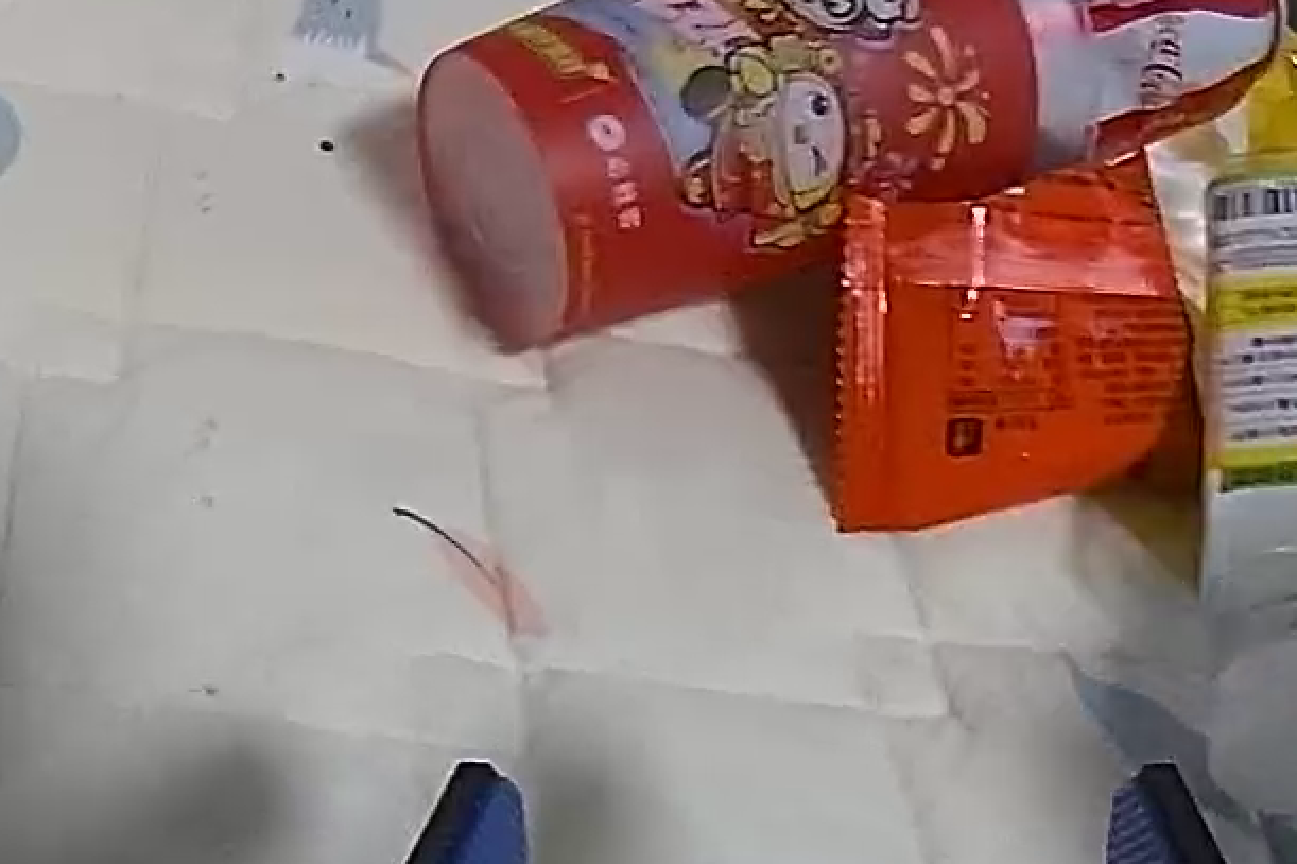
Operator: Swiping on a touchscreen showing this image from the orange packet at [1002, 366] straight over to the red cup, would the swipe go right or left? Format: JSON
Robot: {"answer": "left"}
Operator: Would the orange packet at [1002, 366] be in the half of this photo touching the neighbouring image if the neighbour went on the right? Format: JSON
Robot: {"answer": "yes"}
